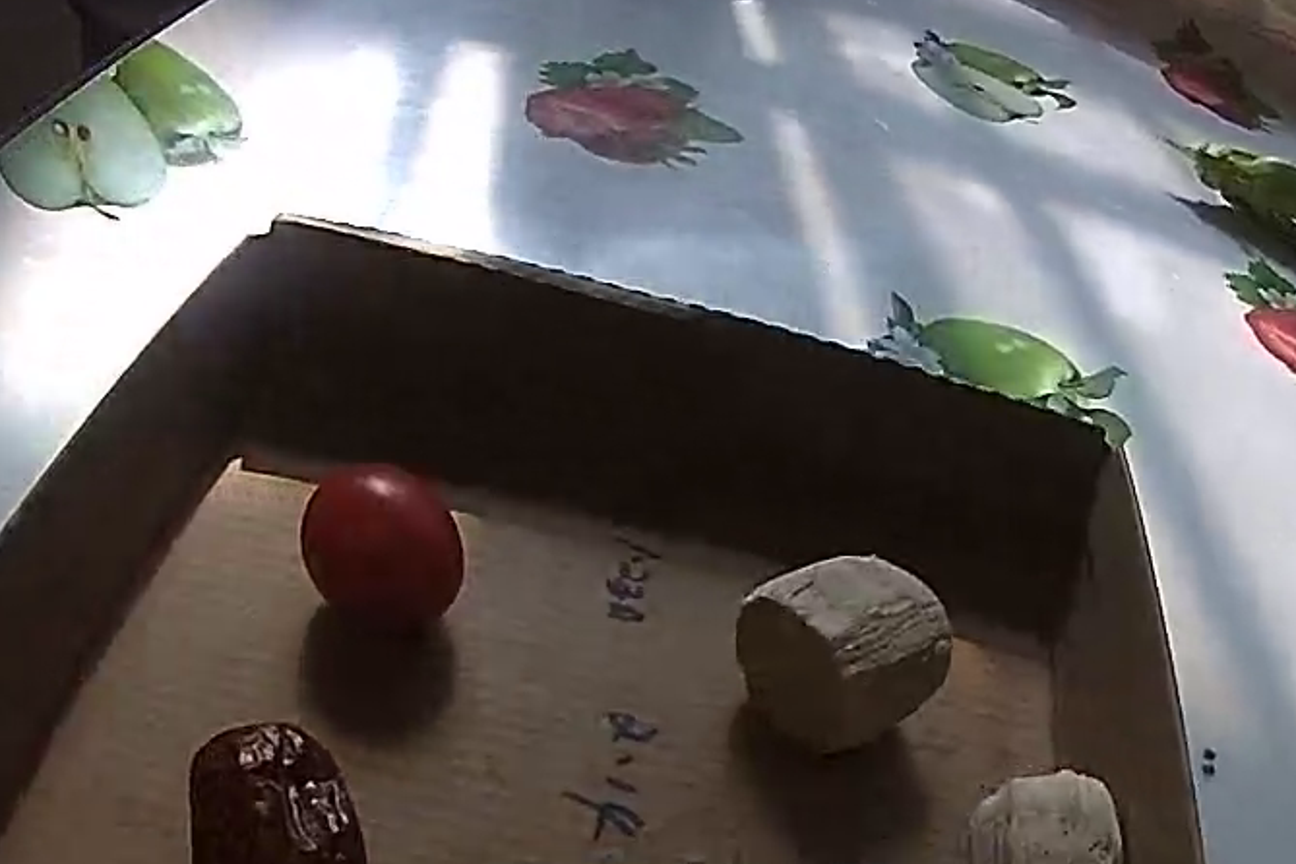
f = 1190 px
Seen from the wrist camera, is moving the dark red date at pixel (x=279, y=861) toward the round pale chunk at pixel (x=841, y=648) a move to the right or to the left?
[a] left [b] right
[b]
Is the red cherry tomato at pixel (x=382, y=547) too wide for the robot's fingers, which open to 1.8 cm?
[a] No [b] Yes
[b]
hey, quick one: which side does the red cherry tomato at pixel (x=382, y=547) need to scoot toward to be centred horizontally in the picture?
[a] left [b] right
[b]
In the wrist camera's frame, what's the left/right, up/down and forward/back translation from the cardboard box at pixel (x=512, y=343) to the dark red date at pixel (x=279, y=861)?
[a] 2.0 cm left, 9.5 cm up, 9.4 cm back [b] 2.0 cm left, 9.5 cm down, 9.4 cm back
[b]
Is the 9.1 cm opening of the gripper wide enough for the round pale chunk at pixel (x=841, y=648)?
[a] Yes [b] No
[a]
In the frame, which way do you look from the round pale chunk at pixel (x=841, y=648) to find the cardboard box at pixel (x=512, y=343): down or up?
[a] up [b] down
[a]
